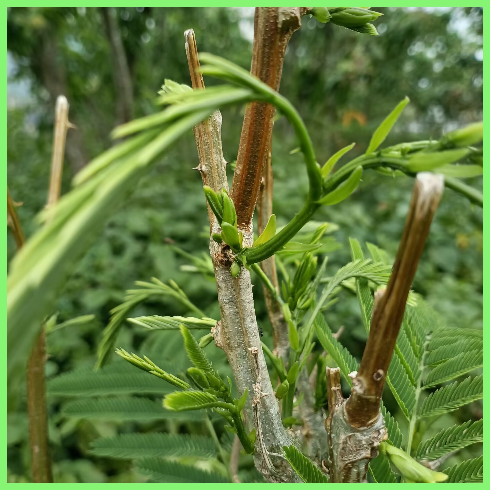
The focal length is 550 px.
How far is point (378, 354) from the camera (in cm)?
21.1
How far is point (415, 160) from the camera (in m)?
0.189
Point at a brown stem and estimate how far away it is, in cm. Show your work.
Pixel: (240, 310)
Edge pixels: (185, 33), (274, 478)
Size in the image = sqrt((274 - 185)^2 + (478 - 33)^2) = 454 px
Actual size: about 21.0 cm
Distance from the camera = focal length * actual size / size in the image = 550 * 21.0 / 454 = 25.4 cm
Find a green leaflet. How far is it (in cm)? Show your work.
Pixel: (123, 409)
Edge pixels: (63, 406), (202, 414)
Size in the image = sqrt((202 - 63)^2 + (414 - 406)^2) = 139 px
Actual size: about 8.9 cm
Distance from the camera = focal length * actual size / size in the image = 550 * 8.9 / 139 = 35.2 cm
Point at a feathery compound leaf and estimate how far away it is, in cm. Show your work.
Pixel: (73, 239)
Edge pixels: (9, 377), (214, 106)
Size in the image = sqrt((214 - 9)^2 + (377 - 106)^2) = 340 px
Actual size: about 9.7 cm
Distance from the camera = focal length * actual size / size in the image = 550 * 9.7 / 340 = 15.7 cm
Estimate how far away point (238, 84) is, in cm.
18.1
